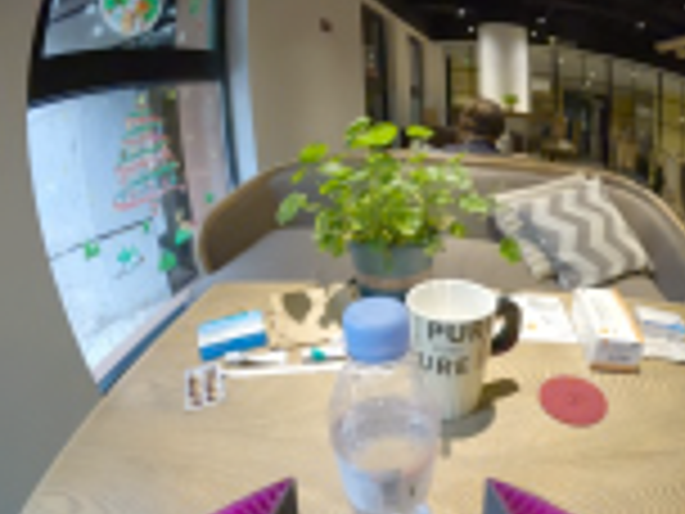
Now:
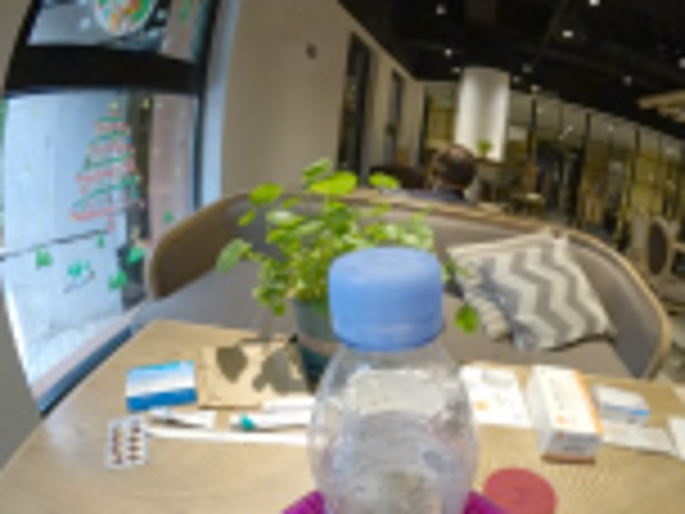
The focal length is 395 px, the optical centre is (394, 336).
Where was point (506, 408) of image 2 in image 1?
[554, 327]
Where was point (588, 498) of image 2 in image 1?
[635, 401]
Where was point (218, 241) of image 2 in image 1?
[264, 210]
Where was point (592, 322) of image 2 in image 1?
[631, 258]
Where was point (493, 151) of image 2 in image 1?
[519, 103]
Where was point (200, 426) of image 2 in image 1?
[273, 363]
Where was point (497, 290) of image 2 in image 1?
[538, 232]
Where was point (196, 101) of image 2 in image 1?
[220, 86]
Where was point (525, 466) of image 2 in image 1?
[575, 375]
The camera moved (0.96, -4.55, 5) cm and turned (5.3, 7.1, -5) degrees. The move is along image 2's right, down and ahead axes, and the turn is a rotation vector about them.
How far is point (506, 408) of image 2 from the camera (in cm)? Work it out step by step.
In image 1: (554, 327)
Lens distortion: too large to triangulate
Estimated depth ~ 55.7 cm
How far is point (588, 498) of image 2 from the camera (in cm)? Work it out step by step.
In image 1: (635, 401)
Lens distortion: too large to triangulate
Estimated depth ~ 40.1 cm
